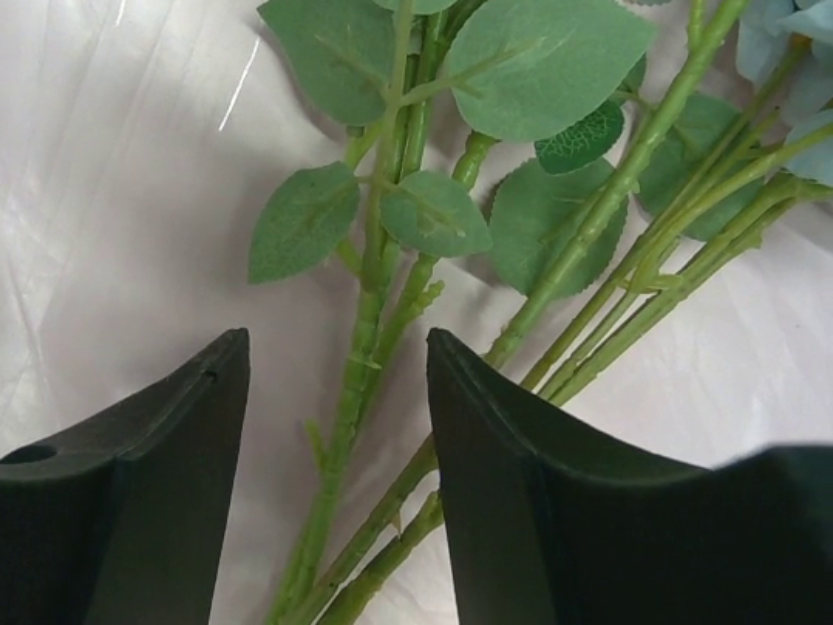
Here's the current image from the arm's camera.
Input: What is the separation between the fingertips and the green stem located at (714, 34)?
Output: 11.3 cm
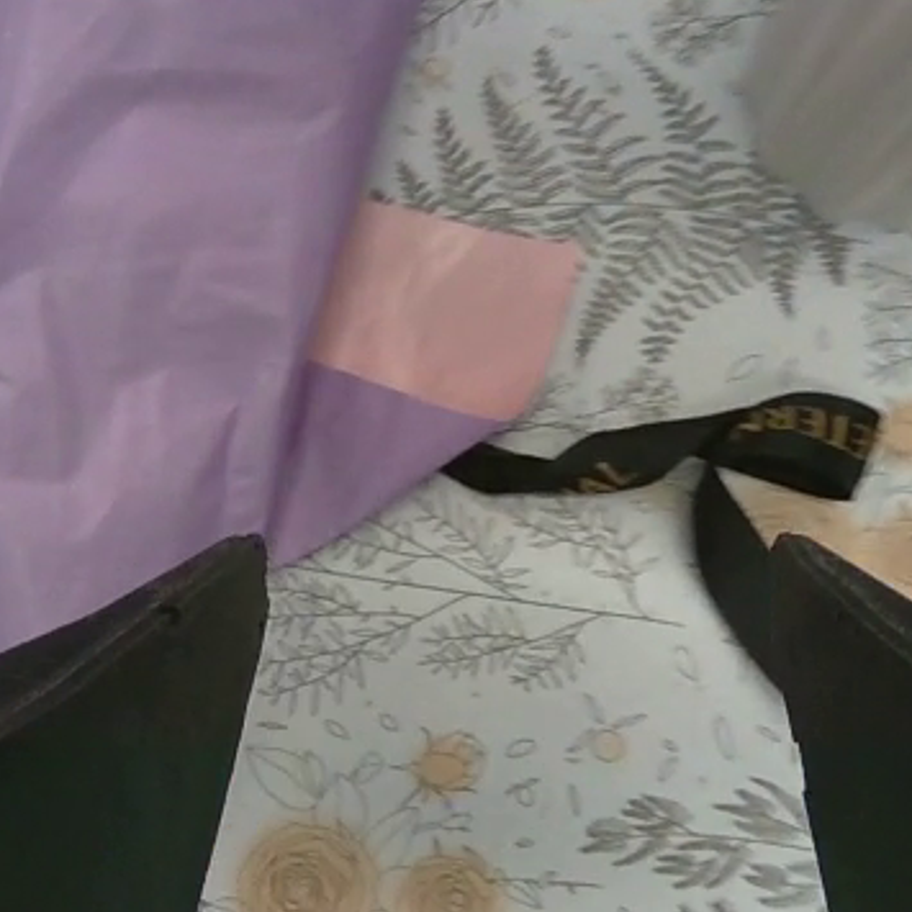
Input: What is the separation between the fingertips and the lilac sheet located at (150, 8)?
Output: 16.0 cm
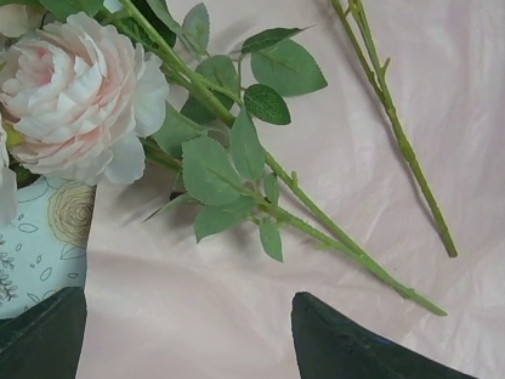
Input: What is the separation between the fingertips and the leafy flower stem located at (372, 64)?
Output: 27.5 cm
